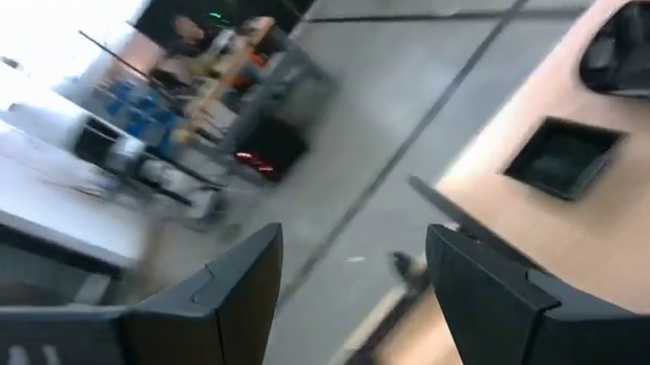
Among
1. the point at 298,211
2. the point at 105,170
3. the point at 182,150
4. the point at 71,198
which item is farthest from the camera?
the point at 71,198

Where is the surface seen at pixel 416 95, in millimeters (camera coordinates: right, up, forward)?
(584, 554, 2169)

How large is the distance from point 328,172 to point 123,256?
363.8 cm

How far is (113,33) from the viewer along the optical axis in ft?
11.265

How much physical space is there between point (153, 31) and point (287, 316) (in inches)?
127.76

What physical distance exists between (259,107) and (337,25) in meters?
1.677

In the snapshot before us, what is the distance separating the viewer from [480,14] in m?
2.101

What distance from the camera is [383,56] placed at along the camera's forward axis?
273.2cm

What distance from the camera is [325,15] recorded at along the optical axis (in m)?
4.425

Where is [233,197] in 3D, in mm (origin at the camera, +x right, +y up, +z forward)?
(-941, -157, 3516)

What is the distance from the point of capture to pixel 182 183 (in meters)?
3.583

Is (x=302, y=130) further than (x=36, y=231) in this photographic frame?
No

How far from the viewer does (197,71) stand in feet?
8.627

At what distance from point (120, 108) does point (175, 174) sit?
84.2 cm

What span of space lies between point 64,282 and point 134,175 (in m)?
2.126

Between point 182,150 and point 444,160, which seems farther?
point 182,150

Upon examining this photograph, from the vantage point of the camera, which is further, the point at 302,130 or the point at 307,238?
the point at 302,130

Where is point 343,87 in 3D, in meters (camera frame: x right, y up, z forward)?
(0.165, 0.830, 2.975)

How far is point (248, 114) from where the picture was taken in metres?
2.846

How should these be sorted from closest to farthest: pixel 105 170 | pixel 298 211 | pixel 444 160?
pixel 444 160 < pixel 298 211 < pixel 105 170

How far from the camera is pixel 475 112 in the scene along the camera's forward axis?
1736 mm

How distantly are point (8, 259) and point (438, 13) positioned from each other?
5.082 m

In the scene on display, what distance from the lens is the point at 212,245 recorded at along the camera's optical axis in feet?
10.795
